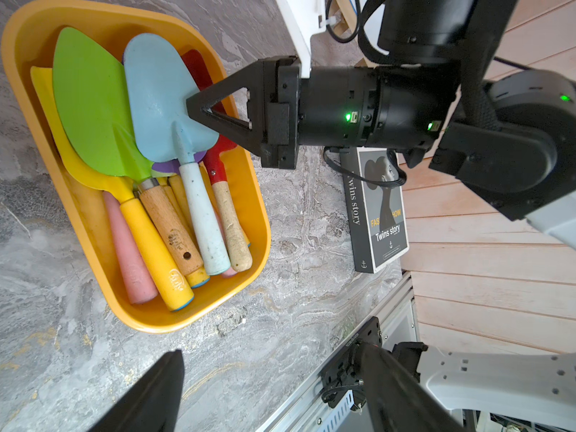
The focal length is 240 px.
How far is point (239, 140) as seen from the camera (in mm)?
196

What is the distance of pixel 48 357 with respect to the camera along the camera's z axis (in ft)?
0.609

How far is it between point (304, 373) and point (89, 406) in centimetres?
28.9

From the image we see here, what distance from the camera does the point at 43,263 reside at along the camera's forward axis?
0.616 ft

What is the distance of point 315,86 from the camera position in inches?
6.77

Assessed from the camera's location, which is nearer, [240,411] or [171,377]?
[171,377]

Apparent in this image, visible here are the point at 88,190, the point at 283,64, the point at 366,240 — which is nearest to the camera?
the point at 283,64

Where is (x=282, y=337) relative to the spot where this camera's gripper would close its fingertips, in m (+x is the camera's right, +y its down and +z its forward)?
(-0.003, 0.119, 0.269)

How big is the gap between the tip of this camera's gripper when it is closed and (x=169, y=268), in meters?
0.152

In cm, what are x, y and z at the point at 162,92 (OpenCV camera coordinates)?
(-10.4, -9.5, 19.4)

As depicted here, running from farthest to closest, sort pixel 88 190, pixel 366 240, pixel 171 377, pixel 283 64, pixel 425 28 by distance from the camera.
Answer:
pixel 366 240, pixel 88 190, pixel 283 64, pixel 425 28, pixel 171 377

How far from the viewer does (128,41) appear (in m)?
0.192

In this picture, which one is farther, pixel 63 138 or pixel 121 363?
pixel 121 363

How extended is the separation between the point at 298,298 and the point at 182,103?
0.993 ft

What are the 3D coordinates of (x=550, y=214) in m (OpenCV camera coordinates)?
(0.154, -0.001, 0.153)

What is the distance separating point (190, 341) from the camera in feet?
0.876

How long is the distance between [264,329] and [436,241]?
51.7 centimetres

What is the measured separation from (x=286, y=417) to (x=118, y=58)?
463 mm

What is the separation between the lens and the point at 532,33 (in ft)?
1.531

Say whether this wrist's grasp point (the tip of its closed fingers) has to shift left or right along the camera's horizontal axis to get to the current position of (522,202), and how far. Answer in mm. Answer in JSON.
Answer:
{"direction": "right", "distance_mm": 145}

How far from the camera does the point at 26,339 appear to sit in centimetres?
17.8

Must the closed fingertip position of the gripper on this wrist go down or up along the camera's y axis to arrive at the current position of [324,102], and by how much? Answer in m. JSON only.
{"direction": "up", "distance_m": 0.126}

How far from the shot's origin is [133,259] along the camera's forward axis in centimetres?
20.3

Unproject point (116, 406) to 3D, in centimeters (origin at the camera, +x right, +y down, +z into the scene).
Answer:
(-4.7, 4.9, 6.3)

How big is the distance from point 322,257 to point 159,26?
0.364 m

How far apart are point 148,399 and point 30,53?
8.75 inches

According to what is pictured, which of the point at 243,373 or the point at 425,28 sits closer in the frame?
the point at 425,28
